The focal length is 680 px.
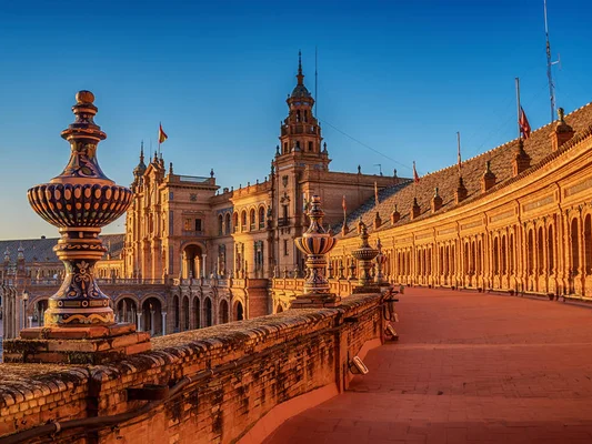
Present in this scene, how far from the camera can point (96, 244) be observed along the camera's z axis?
5444 millimetres

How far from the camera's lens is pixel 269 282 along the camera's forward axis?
6071 cm

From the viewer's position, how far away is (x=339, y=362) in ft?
32.8

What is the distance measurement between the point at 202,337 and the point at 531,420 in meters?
3.82

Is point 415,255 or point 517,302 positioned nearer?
point 517,302

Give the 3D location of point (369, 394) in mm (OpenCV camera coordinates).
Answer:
(1024, 2413, 9499)

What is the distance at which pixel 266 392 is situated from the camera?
286 inches

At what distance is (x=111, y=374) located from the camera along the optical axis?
4.51 m

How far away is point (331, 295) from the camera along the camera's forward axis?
11.5 m

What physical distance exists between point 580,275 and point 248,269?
57897 mm

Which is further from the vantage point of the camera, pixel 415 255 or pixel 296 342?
pixel 415 255

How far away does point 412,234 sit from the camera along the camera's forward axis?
4877cm

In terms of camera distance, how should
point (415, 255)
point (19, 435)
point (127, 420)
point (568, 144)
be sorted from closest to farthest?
point (19, 435) < point (127, 420) < point (568, 144) < point (415, 255)

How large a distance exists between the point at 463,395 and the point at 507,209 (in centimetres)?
2428

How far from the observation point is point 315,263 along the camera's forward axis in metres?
12.3

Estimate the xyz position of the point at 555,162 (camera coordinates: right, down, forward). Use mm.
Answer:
(9159, -2094, 23903)

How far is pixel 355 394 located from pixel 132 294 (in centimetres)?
7001

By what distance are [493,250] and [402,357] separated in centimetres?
2338

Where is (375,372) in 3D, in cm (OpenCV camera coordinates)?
(131, 246, 1112)

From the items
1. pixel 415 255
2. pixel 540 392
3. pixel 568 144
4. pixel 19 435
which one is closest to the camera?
pixel 19 435

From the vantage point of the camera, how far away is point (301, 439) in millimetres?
7187

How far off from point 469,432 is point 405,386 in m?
2.66

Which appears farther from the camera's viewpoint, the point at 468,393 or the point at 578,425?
the point at 468,393
